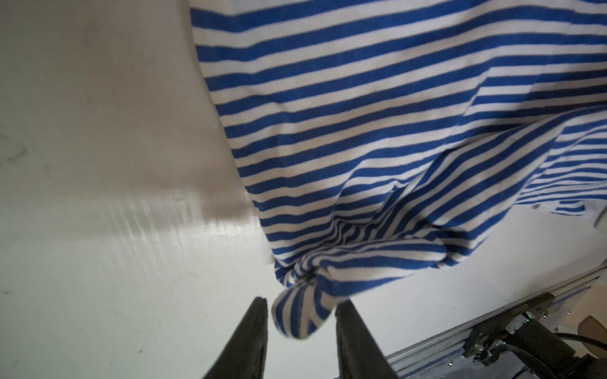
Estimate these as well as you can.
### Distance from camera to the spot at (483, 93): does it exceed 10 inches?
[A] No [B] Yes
A

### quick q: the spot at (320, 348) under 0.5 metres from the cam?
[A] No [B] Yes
B

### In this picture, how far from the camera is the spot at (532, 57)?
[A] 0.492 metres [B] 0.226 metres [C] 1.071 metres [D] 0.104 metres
D

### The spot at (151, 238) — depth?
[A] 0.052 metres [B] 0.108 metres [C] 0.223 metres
B

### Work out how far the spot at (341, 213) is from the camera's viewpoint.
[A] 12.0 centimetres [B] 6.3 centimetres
A

